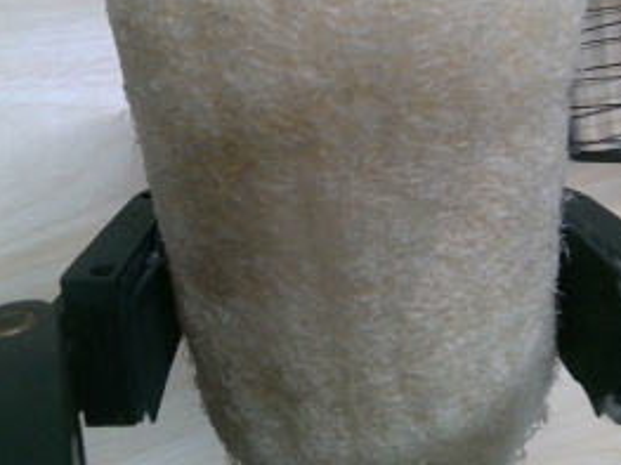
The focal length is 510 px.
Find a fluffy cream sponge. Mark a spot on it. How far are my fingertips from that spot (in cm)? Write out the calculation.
Where the fingertips would meet: pixel (350, 216), depth ≈ 11.4 cm
Fluffy cream sponge: pixel (345, 34), depth ≈ 5.0 cm
Ahead = object depth - fingertip depth = 5.0 - 11.4 = -6.4 cm
Right of the fingertips ≈ -0.6 cm
Down from the fingertips ≈ -2.2 cm
Straight-line distance = √(ahead² + right² + down²) = √((-6.4)² + (-0.6)² + (-2.2)²) = 6.8 cm
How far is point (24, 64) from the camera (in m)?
0.149
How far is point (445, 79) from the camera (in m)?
0.053
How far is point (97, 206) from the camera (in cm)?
15.8
